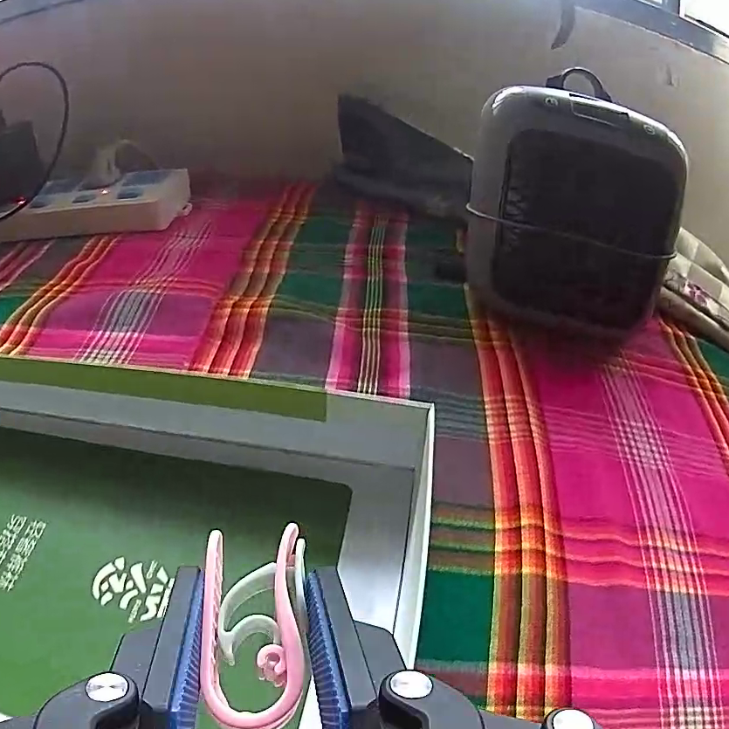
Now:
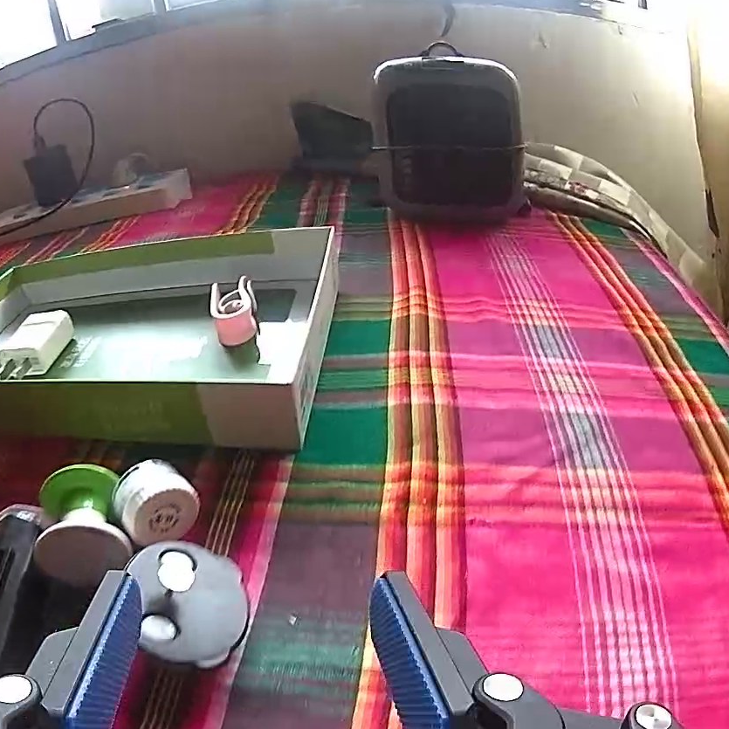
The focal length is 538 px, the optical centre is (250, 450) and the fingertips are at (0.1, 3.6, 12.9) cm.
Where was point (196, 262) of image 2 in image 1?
[203, 408]
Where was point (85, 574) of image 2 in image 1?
out of view
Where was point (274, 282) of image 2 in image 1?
[321, 461]
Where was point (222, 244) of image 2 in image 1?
[245, 391]
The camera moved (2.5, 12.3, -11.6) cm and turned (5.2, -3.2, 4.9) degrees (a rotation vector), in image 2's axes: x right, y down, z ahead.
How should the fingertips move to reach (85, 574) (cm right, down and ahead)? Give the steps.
Match in image 1: out of view, so can't triangulate
Estimated depth ≈ 18.1 cm
Right of the camera ≈ -5.8 cm
Down from the camera ≈ 4.4 cm
From the fingertips = (right, down, depth) − fingertips = (-5.8, 4.4, 18.1) − (0.1, 3.6, 12.9) = (-5.9, 0.8, 5.2) cm
Between the fingers? no
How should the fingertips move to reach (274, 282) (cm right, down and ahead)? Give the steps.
Match in image 1: (321, 461)
Lens distortion: small
Corrected for the turn = (321, 461) rotated by (-5.2, 3.2, -4.9) degrees = (355, 503)
Disparity in y = 503 − 282 = 221 px
Pixels from centre = 503 − 450 = 53 px
Depth = (focal length × move down − pixels from centre × move ahead) / disparity = (538 × 12.3 − 53 × (-11.6)) / 221 = (6617.4 − (-614.8)) / 221 = 7232.2 / 221 = 32.7 cm
Right of the camera ≈ 1.5 cm
Down from the camera ≈ -10.6 cm
From the fingertips = (right, down, depth) − fingertips = (1.5, -10.6, 32.7) − (0.1, 3.6, 12.9) = (1.4, -14.2, 19.8) cm
Between the fingers? no
